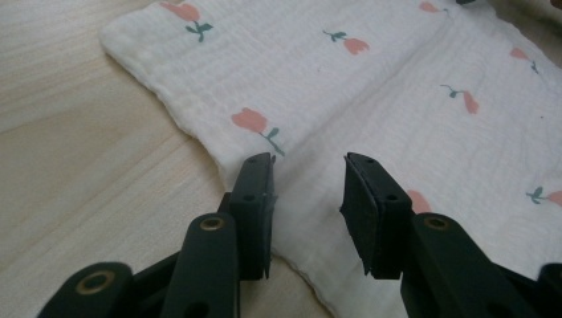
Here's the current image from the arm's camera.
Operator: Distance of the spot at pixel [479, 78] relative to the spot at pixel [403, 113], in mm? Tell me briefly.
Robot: Estimated: 83 millimetres.
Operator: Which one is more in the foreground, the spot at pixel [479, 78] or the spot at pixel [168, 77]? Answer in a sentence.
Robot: The nearer one is the spot at pixel [168, 77].
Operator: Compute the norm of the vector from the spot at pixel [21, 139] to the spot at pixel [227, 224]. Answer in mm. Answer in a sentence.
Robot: The distance is about 88 millimetres.
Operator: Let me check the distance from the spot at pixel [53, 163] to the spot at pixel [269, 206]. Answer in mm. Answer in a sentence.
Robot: They're about 79 millimetres apart.
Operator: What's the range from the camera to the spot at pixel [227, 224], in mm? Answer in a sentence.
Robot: Its depth is about 67 millimetres.
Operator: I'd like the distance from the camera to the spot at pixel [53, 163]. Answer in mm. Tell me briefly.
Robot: Maybe 99 millimetres.
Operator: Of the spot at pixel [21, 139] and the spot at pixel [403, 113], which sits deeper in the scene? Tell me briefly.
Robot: Looks like the spot at pixel [403, 113].
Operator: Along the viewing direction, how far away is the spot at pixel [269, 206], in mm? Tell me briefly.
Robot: 82 millimetres.
